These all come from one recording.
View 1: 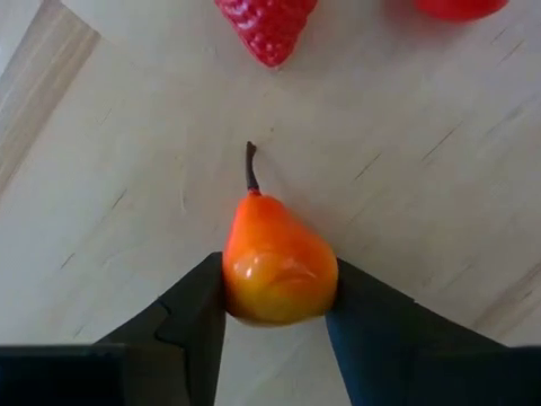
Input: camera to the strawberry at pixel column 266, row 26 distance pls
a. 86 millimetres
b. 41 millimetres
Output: a
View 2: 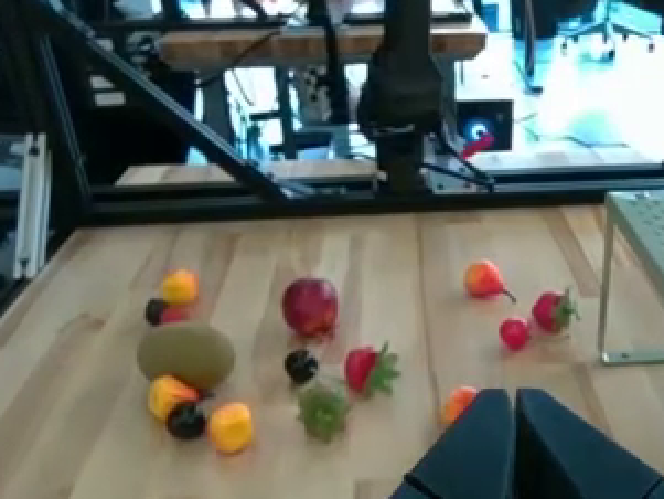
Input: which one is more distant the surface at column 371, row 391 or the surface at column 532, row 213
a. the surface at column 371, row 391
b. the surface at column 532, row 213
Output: b
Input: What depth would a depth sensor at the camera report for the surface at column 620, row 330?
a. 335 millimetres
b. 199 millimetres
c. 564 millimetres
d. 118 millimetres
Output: c
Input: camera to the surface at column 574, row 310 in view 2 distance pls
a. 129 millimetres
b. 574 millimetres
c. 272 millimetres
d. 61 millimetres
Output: b
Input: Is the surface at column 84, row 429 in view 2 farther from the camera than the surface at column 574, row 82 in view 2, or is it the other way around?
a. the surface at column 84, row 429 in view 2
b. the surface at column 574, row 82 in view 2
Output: b
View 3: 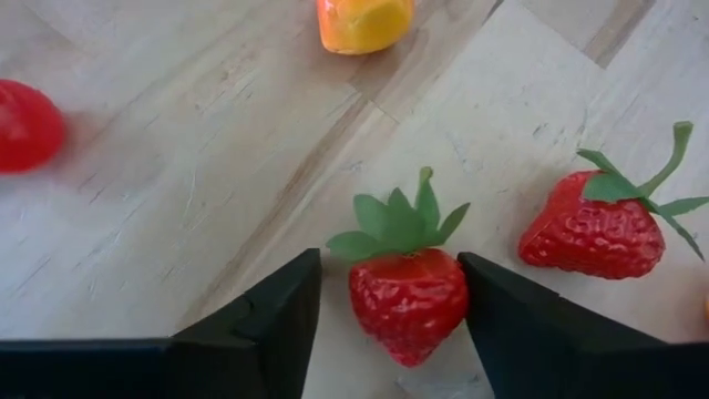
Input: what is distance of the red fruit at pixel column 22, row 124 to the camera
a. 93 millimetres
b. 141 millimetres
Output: a
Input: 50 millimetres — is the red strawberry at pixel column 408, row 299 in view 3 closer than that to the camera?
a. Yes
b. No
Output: b
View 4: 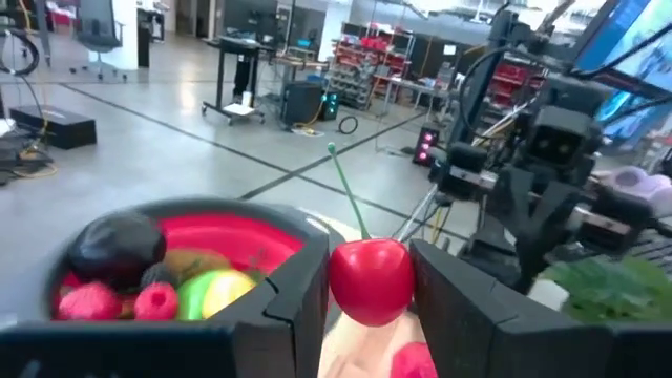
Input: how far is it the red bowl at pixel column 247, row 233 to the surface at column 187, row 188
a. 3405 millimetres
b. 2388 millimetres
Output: b
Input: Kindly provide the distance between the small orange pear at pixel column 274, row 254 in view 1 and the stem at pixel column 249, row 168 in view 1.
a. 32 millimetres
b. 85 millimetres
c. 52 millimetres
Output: a
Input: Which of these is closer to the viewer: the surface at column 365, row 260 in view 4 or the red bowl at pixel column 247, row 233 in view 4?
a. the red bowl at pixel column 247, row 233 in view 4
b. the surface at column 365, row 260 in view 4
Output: b
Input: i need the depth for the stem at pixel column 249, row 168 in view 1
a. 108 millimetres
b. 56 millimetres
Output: a
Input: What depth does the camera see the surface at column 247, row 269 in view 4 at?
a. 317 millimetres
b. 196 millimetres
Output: a
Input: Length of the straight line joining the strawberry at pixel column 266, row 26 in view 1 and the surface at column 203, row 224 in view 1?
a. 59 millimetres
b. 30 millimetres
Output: a
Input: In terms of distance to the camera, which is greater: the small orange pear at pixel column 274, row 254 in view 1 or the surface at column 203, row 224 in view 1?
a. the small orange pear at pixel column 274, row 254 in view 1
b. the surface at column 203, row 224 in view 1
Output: b
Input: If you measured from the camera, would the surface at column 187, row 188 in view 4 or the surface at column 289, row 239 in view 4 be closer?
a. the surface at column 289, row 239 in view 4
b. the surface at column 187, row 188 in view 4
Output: a
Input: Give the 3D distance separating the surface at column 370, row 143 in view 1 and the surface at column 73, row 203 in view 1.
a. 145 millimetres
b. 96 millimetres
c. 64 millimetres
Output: b
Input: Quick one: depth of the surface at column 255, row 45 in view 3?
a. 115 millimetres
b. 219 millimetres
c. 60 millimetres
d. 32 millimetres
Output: a
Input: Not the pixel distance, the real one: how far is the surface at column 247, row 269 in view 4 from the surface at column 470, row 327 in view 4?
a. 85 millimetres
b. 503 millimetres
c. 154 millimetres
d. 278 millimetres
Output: d
